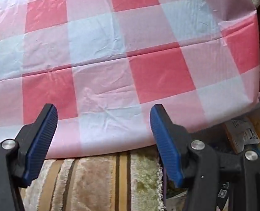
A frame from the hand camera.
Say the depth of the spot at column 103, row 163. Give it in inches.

6.2

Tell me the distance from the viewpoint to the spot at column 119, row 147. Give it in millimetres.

165

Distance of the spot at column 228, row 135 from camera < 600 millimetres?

yes

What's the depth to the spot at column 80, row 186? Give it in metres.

0.132

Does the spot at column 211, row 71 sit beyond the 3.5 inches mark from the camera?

yes

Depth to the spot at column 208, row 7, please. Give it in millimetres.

195

